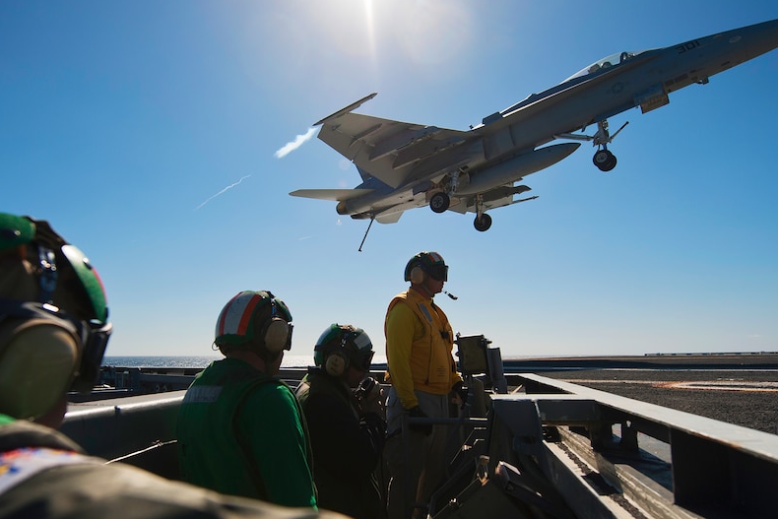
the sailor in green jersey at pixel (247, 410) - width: 48.3 centimetres
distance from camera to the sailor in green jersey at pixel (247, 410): 229.5 centimetres
